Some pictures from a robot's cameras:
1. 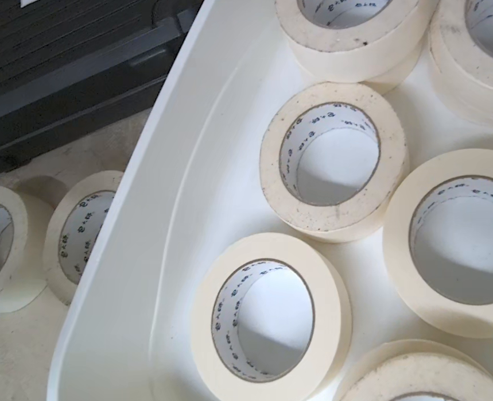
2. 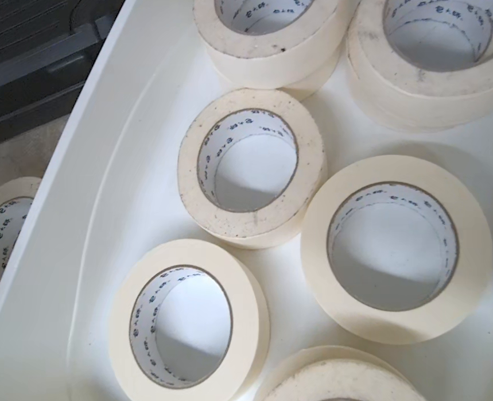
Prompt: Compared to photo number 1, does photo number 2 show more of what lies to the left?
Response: no

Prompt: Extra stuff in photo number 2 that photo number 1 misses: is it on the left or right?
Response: right

